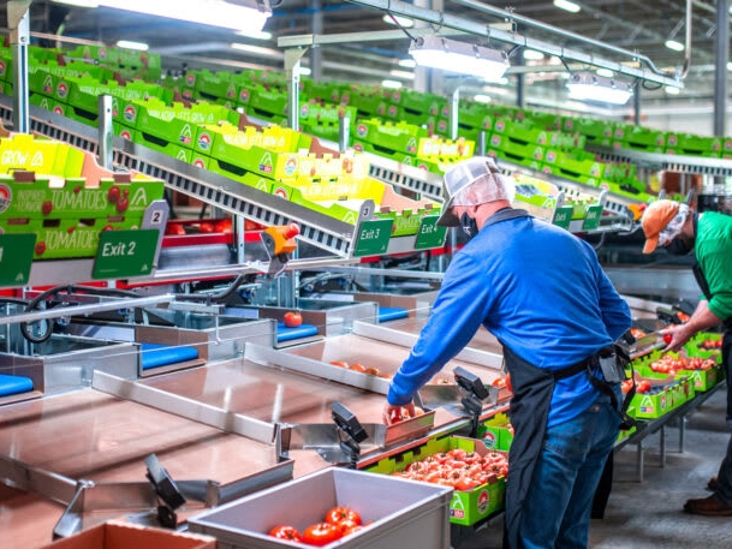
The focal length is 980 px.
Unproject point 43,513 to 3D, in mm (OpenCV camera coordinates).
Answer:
(-887, 658, 2713)

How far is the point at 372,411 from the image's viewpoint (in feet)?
13.3

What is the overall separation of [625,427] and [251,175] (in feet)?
6.64

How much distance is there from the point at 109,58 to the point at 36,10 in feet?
17.7

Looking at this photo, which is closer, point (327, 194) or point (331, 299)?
point (327, 194)

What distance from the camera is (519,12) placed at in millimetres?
19477

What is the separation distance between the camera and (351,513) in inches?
111

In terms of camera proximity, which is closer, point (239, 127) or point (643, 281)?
point (239, 127)

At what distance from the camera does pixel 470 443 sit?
390 cm

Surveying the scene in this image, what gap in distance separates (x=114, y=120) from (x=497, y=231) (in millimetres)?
2556

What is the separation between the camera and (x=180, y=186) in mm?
4752

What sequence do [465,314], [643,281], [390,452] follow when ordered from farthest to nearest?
[643,281] > [390,452] > [465,314]

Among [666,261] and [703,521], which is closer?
[703,521]

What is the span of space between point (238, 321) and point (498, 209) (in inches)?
80.3

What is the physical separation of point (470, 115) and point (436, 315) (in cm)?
734

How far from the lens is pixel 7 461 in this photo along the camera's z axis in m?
2.90

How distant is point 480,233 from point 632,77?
686cm

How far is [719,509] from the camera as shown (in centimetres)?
543

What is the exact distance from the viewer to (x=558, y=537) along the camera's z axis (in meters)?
3.35

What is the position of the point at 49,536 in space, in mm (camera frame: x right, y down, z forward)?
(-818, 678, 2551)

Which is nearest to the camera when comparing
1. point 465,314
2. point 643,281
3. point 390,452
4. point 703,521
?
point 465,314

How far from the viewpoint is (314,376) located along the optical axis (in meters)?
4.50

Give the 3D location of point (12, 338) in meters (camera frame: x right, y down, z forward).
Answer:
(-1.48, 0.27, 4.12)
